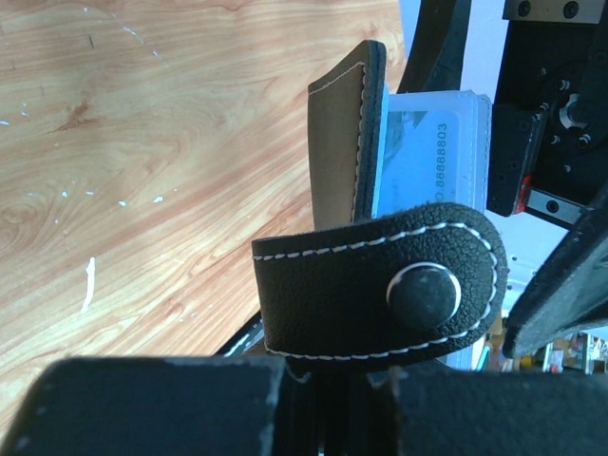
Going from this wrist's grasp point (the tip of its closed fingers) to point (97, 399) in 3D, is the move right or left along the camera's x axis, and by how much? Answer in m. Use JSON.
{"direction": "left", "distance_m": 0.029}

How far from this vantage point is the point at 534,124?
0.537 ft

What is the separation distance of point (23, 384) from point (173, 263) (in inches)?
4.37

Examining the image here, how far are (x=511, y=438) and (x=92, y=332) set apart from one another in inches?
11.18

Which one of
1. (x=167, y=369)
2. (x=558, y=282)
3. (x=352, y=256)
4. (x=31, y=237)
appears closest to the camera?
(x=167, y=369)

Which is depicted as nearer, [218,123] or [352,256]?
[352,256]

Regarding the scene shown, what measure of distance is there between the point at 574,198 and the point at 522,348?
3.69 inches

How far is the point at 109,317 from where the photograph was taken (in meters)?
0.276

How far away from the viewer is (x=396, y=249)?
0.269ft

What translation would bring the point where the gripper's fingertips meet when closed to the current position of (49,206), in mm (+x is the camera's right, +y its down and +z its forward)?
(-155, -31, 95)

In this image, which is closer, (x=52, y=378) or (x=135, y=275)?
(x=52, y=378)

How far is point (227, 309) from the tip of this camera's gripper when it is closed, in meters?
0.230

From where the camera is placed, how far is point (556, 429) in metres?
0.029

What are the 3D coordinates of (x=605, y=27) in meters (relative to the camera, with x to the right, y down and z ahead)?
(0.104, -0.070, 0.132)

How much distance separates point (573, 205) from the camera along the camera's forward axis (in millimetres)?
163

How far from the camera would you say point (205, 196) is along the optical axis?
33.1cm

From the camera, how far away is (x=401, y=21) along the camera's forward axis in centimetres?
60.2

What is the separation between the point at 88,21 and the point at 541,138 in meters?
0.257

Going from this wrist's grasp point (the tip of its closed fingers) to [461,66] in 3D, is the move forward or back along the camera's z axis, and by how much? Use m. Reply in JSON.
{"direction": "forward", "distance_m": 0.021}

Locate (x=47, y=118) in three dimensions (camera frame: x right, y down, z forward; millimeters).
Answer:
(-141, -61, 240)

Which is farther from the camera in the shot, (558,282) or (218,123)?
(218,123)

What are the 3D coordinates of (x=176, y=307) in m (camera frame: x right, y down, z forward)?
(-0.095, 0.059, 0.317)

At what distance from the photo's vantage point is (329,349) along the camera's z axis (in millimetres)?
78

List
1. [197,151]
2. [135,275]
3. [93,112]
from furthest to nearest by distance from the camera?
[197,151] → [135,275] → [93,112]

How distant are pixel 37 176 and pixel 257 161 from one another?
0.177m

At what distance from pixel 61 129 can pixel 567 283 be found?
0.262 meters

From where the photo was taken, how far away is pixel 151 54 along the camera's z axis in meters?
0.287
